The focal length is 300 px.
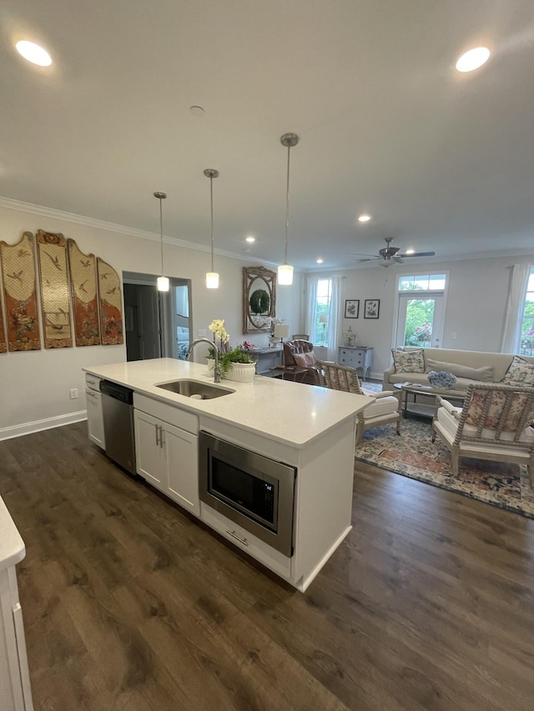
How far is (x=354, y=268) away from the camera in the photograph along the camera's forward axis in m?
7.20

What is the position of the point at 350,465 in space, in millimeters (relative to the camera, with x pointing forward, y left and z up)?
(2059, -581, -764)

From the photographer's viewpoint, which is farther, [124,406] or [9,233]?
[9,233]

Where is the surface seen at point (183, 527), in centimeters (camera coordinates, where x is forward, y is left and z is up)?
(215, 61, -125)

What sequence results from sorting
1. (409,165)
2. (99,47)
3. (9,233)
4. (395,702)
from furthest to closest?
(9,233)
(409,165)
(99,47)
(395,702)

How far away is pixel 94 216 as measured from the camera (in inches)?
151

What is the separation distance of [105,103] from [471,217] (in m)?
4.01

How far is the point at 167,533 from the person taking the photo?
2098 millimetres

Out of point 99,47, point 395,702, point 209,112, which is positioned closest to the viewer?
point 395,702

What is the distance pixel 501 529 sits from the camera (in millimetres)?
2160

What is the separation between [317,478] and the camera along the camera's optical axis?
5.55 feet

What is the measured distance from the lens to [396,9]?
120 cm

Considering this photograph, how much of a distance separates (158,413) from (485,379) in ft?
16.9

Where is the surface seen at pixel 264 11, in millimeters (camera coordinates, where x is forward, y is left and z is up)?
(1224, 9, 1420)

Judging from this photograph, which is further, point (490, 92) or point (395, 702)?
point (490, 92)

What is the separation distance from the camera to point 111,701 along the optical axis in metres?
1.18

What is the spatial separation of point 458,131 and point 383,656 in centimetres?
304

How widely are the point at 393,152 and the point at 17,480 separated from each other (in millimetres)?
4198

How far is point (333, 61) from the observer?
1.46 metres

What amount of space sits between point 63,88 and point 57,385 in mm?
3347

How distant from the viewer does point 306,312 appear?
26.8 ft

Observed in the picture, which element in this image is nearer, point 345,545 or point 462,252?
point 345,545

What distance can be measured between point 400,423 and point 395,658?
2.80m
